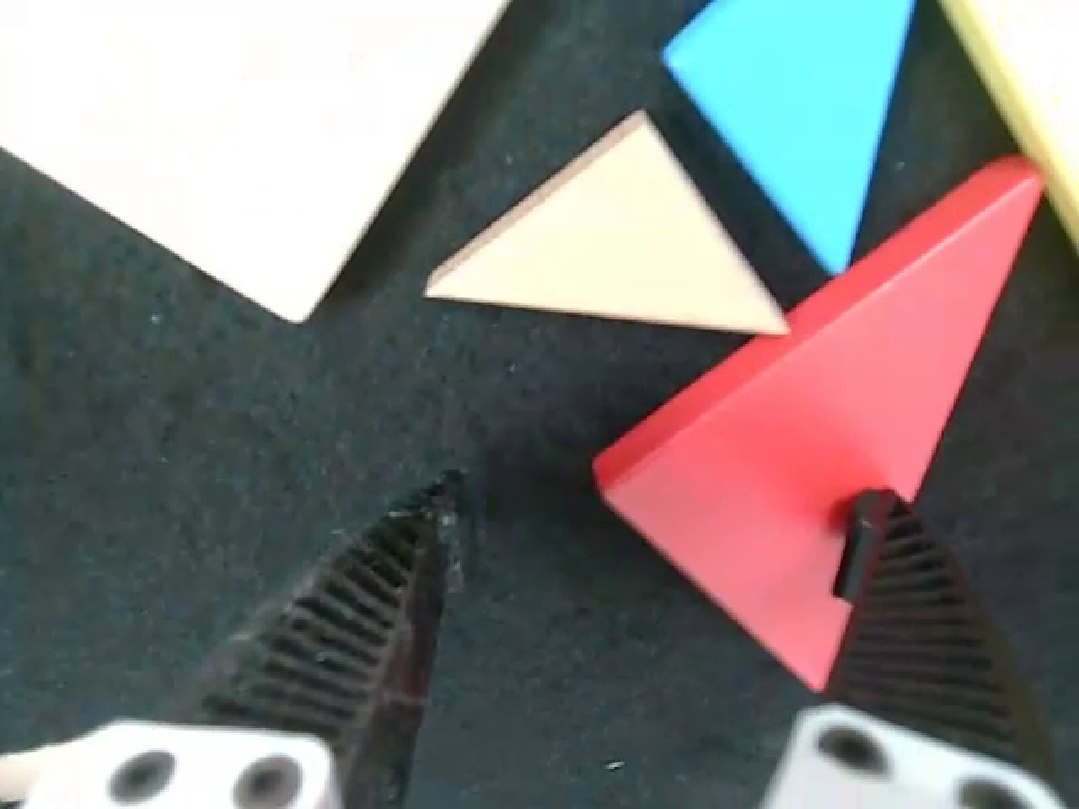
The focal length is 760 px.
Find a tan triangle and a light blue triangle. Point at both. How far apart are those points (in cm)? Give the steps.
Tan triangle: at (614, 243), depth ≈ 9.8 cm
Light blue triangle: at (810, 91), depth ≈ 9.1 cm
Offset in the image plane ≈ 2.8 cm
Depth offset = 9.8 - 9.1 = 0.7 cm
Total distance = √(offset in the image plane² + depth offset²) = √(2.8² + 0.7²) = 2.9 cm
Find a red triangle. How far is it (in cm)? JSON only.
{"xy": [810, 445], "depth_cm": 11.4}
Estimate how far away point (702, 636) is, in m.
0.140
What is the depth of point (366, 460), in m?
0.124
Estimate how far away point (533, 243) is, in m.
0.098
